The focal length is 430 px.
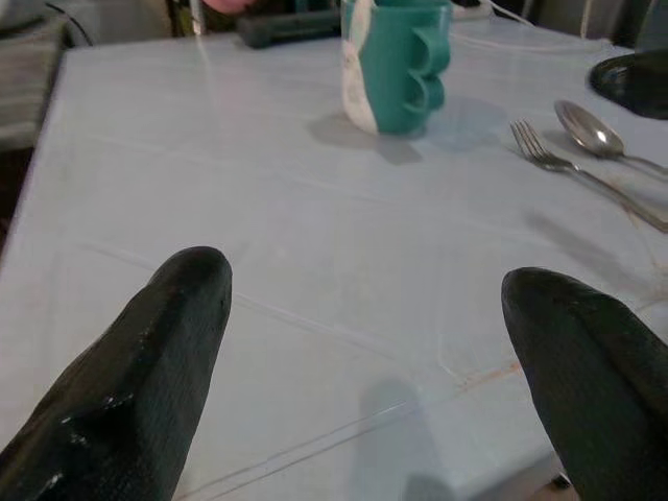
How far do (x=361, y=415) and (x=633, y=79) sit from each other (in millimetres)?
212

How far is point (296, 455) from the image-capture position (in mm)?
139

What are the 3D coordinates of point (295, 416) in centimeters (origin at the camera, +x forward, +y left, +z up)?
(15.0, 1.5, -5.9)

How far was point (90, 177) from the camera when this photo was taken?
0.30 metres

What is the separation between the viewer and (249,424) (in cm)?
14.7

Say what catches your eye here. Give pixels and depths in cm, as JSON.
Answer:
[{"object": "mug", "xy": [396, 65], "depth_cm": 30.2}]

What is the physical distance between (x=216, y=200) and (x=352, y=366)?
0.504ft

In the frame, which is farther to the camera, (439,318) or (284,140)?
(284,140)

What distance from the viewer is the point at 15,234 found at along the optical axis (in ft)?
0.80

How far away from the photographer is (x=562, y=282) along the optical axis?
0.09 m

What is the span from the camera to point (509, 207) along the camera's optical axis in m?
0.26

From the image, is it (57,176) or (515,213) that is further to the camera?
(57,176)

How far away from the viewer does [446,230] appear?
9.55 inches

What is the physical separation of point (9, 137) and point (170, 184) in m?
0.21

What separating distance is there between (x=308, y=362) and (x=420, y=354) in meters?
0.04

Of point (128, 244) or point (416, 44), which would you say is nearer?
point (128, 244)

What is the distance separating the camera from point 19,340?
17.9 centimetres

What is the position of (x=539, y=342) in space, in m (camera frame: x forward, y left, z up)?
(0.084, -0.040, -0.019)
